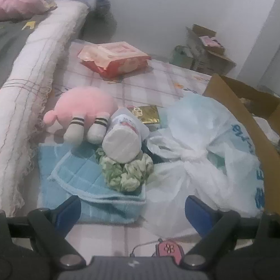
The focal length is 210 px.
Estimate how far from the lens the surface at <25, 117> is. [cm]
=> 26.8 cm.
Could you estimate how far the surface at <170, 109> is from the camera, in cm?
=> 34.3 cm.
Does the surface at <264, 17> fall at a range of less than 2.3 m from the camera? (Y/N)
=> Y.
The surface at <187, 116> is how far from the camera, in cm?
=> 30.4 cm.
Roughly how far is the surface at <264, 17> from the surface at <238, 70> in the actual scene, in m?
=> 0.554 m.
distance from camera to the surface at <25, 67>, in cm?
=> 33.5 cm.
